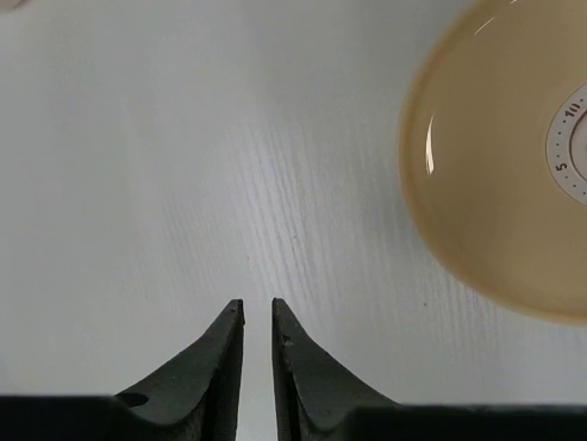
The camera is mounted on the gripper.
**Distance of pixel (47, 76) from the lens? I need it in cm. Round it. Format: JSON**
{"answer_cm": 28}

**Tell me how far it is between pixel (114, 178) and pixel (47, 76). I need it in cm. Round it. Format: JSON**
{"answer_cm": 8}

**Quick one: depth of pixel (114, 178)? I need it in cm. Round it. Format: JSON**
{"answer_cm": 27}

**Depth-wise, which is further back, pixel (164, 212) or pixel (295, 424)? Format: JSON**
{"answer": "pixel (164, 212)"}

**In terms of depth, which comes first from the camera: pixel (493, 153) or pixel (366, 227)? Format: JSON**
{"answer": "pixel (493, 153)"}

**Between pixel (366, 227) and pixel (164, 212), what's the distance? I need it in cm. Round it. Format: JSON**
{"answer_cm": 12}

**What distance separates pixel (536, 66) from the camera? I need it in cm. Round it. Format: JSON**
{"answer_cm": 15}

